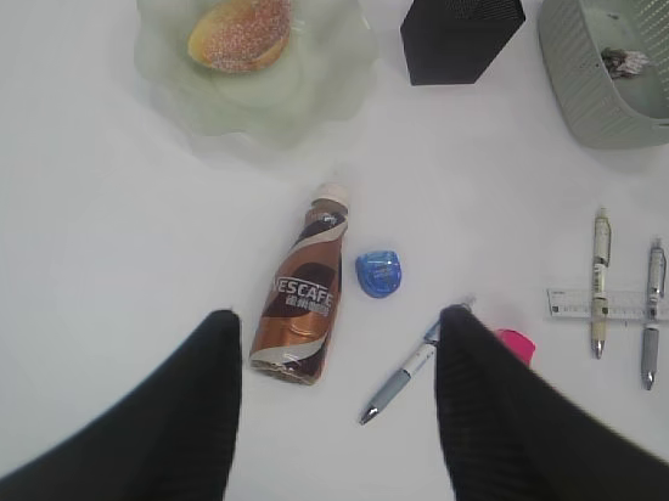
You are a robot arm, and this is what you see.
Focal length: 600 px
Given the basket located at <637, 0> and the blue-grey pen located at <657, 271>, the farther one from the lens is the basket.
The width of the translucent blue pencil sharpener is 1.5 inches.
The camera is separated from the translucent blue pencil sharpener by 20.2 inches.
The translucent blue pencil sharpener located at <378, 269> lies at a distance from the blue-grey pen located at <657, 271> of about 11.0 inches.
